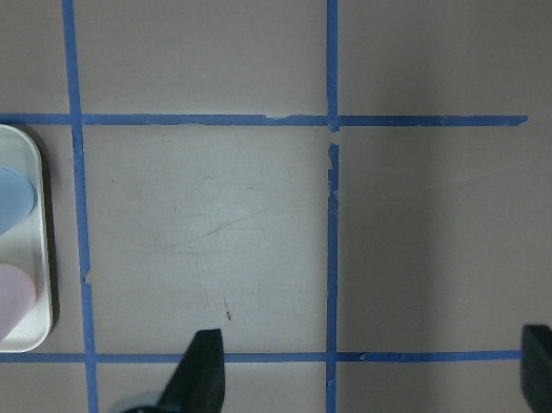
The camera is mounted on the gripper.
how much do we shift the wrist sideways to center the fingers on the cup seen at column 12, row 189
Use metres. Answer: 0.296 m to the left
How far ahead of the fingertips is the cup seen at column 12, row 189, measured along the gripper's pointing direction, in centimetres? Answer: 27.2 cm
